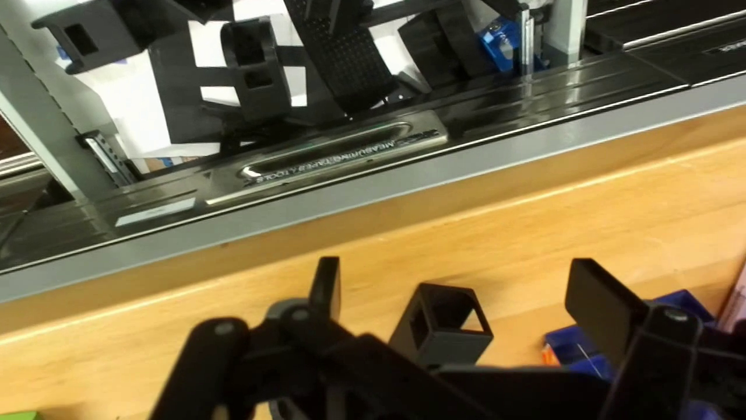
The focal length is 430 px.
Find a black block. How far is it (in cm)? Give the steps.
Location: (431, 340)
Edges: (407, 306), (485, 347)
Apparent size = √((485 − 407)² + (347 − 306)²) = 88 px
Real size ≈ 5.8 cm
Distance = focal length × real size ÷ apparent size = 430 × 5.8 ÷ 88 = 28.3 cm
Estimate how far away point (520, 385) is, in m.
0.091
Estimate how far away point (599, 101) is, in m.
0.339
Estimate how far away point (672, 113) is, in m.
0.302
